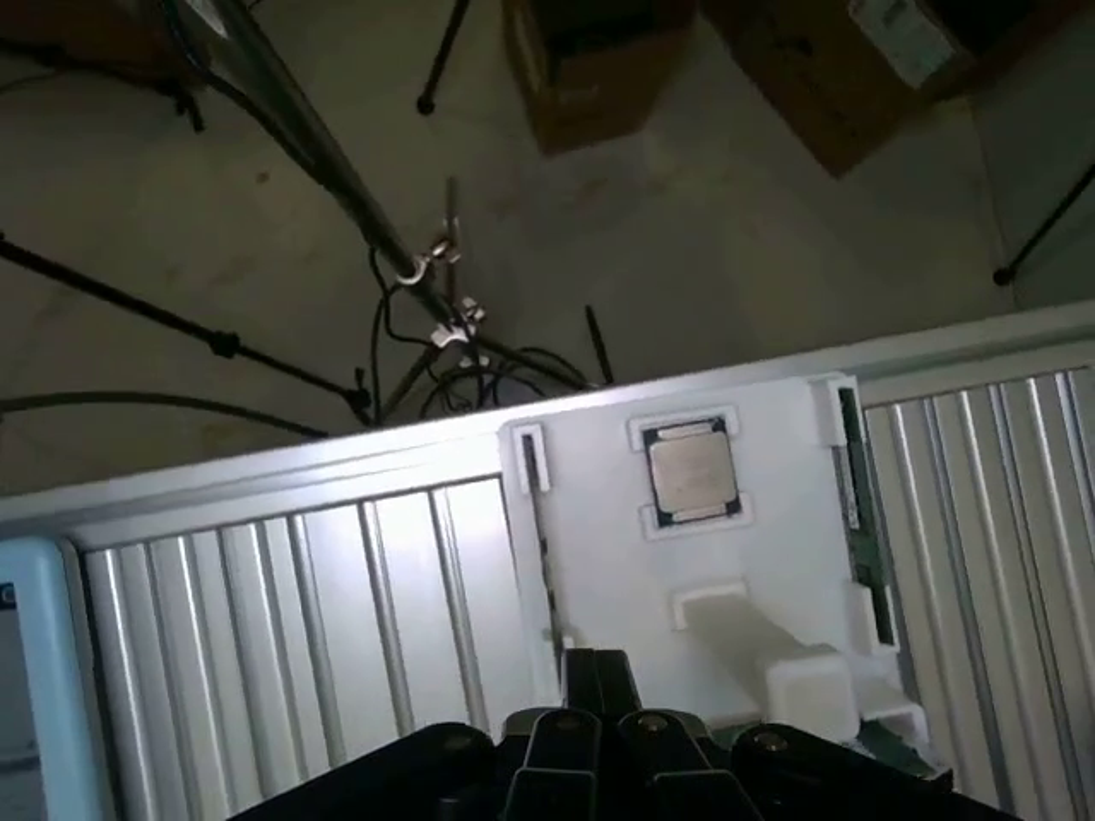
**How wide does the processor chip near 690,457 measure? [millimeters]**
43

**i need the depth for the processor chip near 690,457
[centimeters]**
35.5

